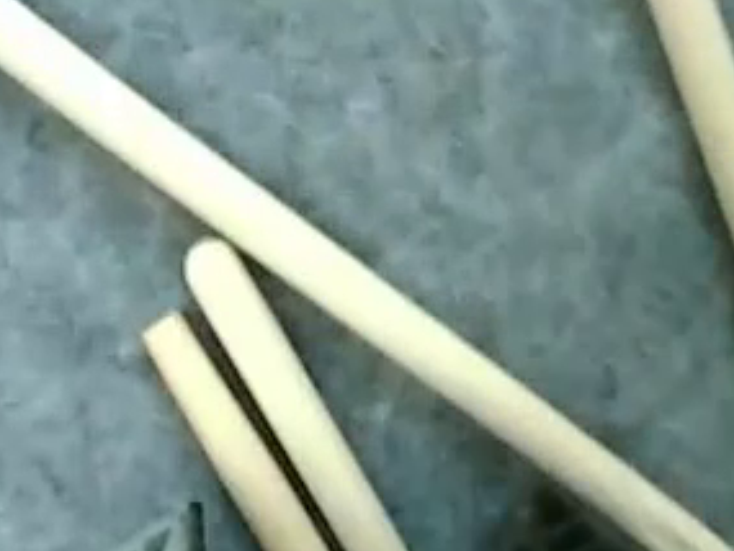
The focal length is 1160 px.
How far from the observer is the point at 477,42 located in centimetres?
13.3

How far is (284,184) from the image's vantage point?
0.428ft

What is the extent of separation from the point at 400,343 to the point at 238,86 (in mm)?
33

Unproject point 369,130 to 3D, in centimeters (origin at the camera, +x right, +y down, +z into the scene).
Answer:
(0.0, -1.6, 13.2)

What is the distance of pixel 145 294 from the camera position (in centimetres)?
12.7

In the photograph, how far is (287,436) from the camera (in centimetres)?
12.9

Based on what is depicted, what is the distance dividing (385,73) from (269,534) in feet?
0.17

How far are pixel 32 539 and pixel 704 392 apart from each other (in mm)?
81

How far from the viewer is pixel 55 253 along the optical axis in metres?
0.13

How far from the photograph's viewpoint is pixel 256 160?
13.0cm

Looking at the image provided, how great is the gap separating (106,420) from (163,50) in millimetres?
41

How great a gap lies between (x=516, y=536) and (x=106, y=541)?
48mm

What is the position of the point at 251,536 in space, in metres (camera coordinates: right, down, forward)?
(-0.014, 0.030, 0.133)

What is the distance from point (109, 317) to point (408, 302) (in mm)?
33

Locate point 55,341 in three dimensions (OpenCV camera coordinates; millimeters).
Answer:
(-34, 7, 127)

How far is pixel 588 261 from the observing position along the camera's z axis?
0.450 ft

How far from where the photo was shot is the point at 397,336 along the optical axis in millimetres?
127

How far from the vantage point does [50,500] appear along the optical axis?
0.421 feet
